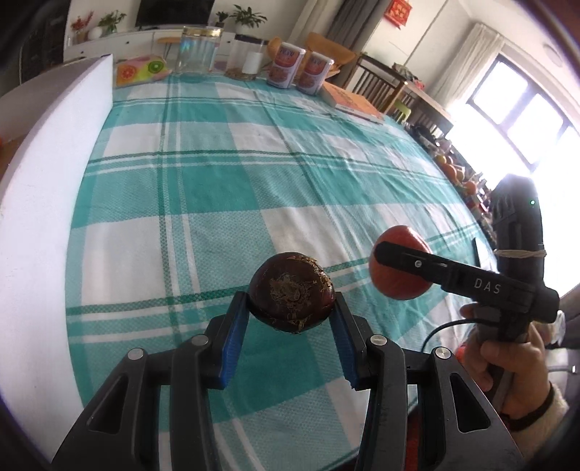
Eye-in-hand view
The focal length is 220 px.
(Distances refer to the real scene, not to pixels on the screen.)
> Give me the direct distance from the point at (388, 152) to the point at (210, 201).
436 millimetres
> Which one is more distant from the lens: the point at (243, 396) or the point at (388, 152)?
the point at (388, 152)
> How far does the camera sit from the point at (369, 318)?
Roughly 199 millimetres.
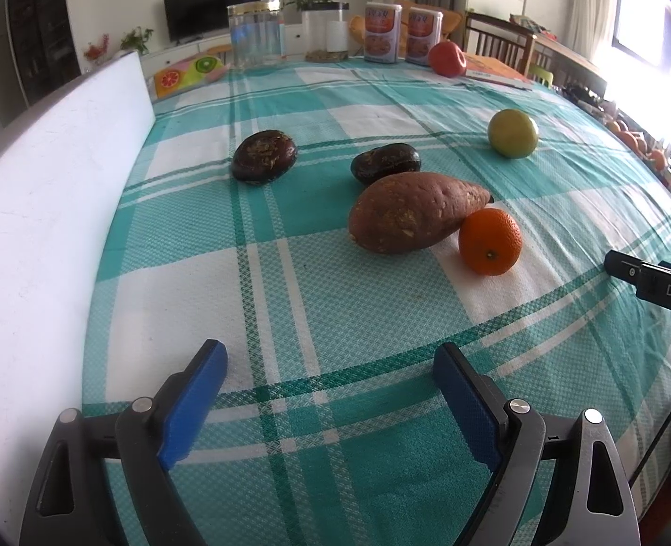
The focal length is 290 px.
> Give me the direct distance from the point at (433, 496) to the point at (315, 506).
44 millimetres
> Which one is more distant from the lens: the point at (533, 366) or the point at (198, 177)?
the point at (198, 177)
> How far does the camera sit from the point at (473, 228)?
Roughly 129 millimetres.
